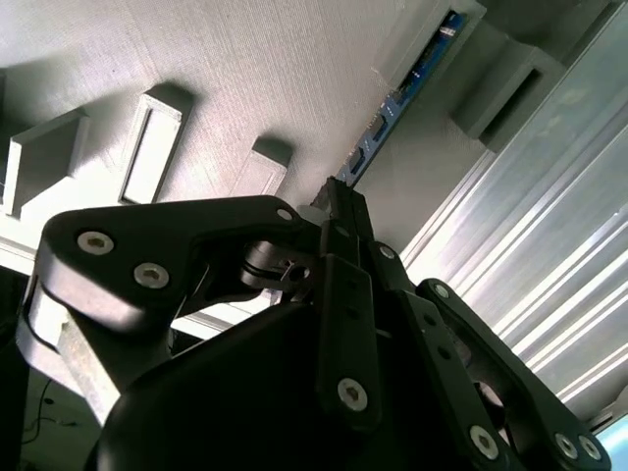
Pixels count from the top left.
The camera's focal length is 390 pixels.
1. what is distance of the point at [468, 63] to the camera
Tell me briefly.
From the viewpoint of this photo, the point at [468, 63] is 6.0 inches away.
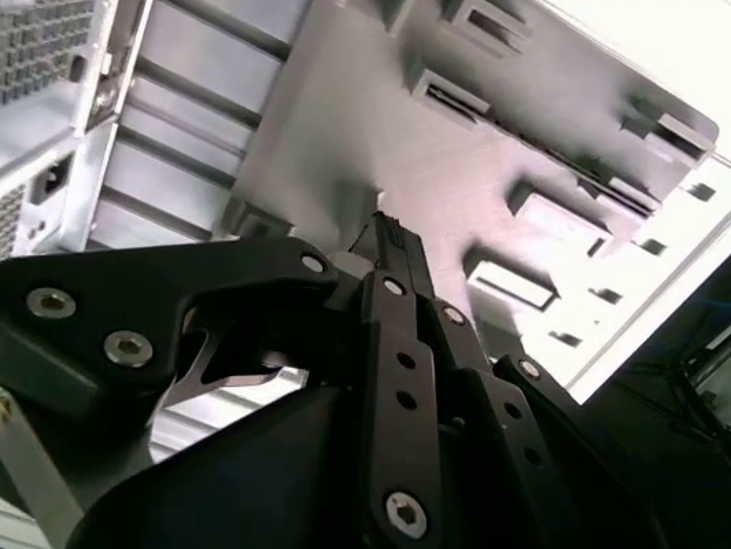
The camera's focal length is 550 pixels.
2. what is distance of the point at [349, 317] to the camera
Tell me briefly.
From the viewpoint of this photo, the point at [349, 317] is 4.6 inches away.
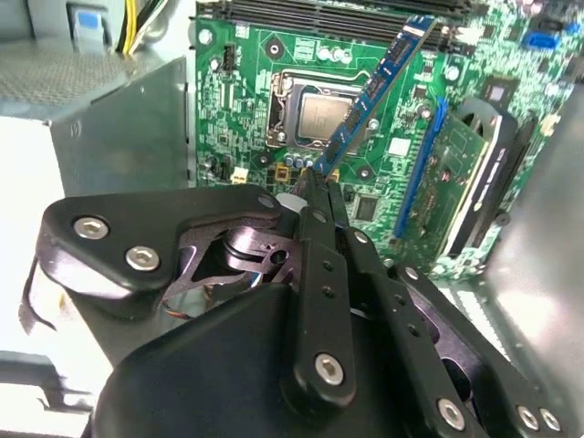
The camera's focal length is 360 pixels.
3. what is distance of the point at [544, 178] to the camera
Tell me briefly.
From the viewpoint of this photo, the point at [544, 178] is 9.9 inches away.
